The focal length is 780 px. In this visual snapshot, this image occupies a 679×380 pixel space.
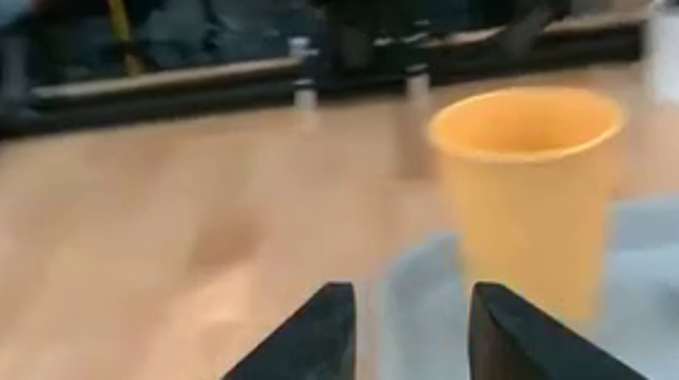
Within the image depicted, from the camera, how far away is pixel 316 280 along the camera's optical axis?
0.47 metres

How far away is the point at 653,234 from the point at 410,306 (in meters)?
0.15

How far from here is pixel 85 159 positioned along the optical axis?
0.74 meters

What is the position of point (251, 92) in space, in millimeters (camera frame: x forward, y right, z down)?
(799, -90, -100)

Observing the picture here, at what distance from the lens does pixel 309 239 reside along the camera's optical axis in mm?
527

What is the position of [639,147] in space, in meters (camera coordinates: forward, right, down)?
(0.594, 0.229, -0.032)

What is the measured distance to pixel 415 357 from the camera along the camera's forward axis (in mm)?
395

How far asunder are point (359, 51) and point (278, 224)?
27.1 cm

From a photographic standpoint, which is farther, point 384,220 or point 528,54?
point 528,54

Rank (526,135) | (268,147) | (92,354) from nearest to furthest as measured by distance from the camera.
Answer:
(526,135)
(92,354)
(268,147)

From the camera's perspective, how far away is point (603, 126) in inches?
13.91

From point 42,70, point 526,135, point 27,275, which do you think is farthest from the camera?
point 42,70

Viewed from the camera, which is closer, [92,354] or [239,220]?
[92,354]

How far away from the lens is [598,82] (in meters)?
0.74

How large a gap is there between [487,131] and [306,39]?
0.45 metres

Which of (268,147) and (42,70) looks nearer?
(268,147)

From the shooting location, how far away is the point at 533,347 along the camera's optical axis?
8.4cm

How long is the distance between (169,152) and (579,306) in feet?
1.50

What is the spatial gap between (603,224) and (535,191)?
4.9 centimetres

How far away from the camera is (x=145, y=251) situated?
1.771ft

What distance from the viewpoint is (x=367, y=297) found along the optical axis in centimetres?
45.0

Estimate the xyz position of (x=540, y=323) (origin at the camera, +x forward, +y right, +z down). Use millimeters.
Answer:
(92, 24, 16)

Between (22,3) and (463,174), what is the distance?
1.97m
